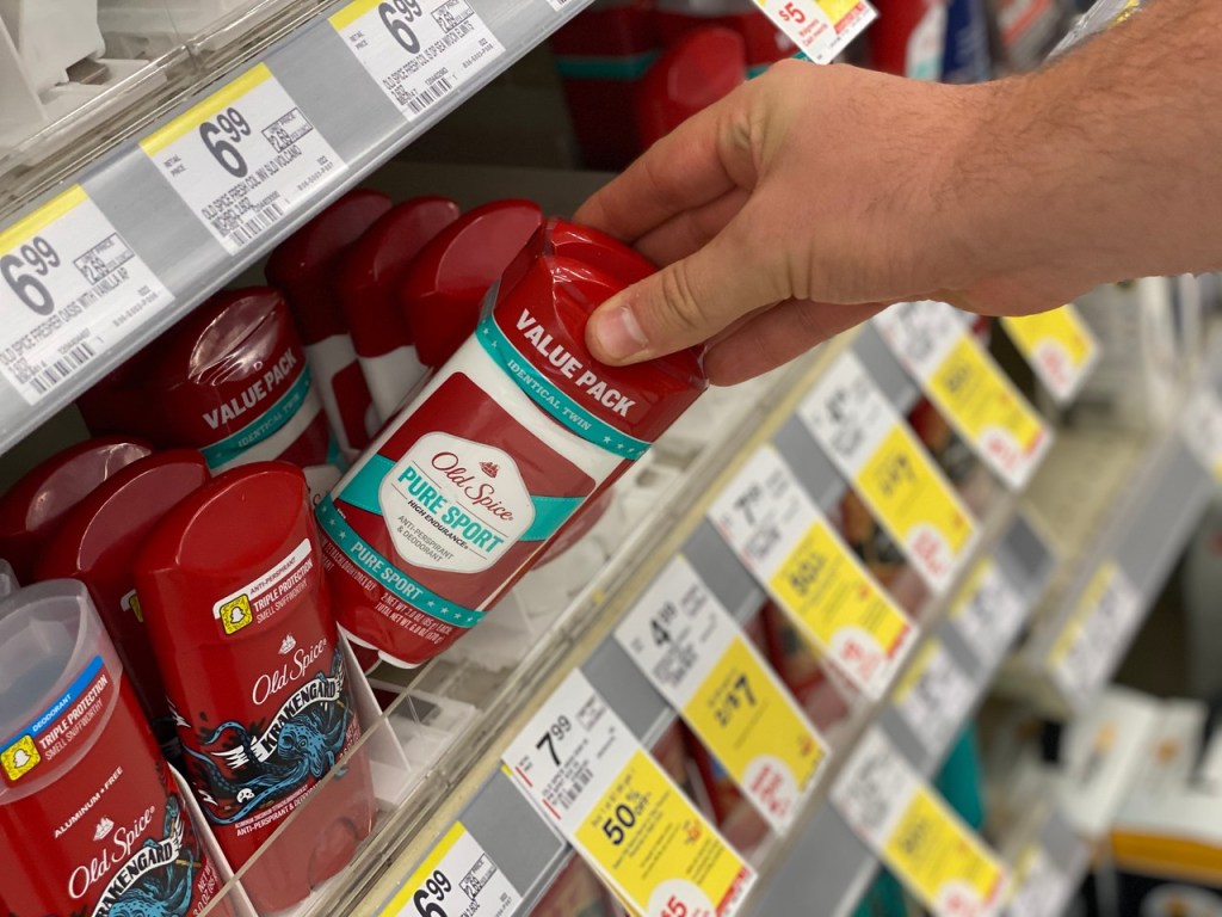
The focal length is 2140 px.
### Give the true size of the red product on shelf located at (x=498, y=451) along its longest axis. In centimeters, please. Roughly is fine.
14

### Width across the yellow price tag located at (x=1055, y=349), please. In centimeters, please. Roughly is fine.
4

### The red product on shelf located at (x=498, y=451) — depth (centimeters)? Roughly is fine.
62

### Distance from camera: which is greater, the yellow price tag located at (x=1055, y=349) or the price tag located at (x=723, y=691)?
yellow price tag

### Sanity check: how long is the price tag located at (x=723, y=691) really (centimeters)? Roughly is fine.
9

